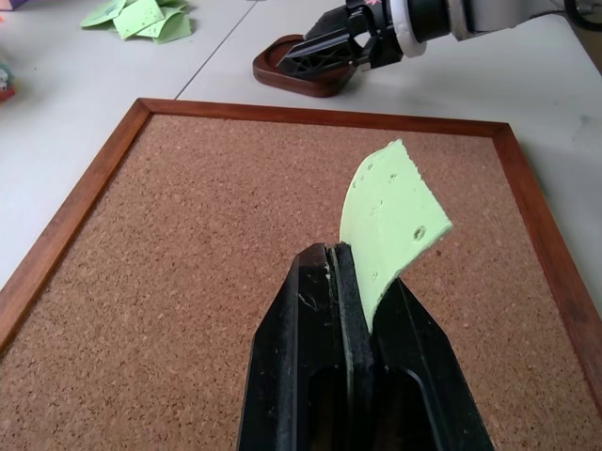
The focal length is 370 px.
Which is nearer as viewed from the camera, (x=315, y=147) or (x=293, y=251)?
(x=293, y=251)

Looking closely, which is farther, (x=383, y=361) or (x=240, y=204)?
(x=240, y=204)

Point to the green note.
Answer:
(391, 221)

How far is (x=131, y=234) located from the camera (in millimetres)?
211

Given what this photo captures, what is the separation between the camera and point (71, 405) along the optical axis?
0.152 meters

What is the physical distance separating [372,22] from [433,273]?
202mm

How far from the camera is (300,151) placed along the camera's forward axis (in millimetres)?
262

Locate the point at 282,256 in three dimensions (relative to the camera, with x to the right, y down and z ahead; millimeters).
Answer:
(-10, 16, 203)

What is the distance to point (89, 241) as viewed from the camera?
20.7cm

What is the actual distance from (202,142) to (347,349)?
235mm

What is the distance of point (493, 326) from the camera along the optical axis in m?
0.177

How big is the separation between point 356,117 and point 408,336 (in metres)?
0.245

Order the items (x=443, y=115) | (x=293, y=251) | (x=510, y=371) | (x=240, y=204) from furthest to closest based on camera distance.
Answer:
(x=443, y=115) → (x=240, y=204) → (x=293, y=251) → (x=510, y=371)

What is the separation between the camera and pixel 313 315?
65 millimetres

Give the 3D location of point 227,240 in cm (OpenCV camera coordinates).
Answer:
(-4.2, 0.7, 21.0)

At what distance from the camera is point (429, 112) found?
0.962 ft

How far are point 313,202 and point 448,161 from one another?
0.342 feet

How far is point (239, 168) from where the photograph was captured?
0.249 metres
